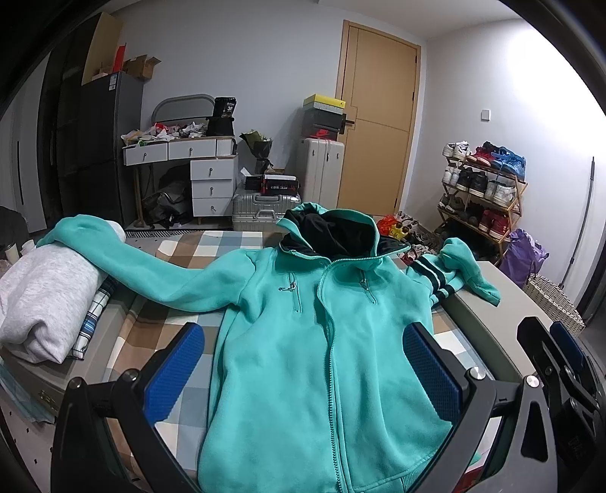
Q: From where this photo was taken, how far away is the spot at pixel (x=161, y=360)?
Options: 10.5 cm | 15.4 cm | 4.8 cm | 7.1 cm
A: 7.1 cm
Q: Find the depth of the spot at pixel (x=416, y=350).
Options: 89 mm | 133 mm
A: 89 mm
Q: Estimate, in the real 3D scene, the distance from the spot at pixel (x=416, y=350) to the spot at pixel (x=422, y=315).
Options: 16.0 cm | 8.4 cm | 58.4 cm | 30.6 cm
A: 30.6 cm
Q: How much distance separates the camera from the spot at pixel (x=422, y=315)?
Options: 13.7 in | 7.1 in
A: 13.7 in
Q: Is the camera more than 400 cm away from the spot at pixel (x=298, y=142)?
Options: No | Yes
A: No
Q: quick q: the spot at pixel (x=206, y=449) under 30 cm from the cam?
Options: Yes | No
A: Yes
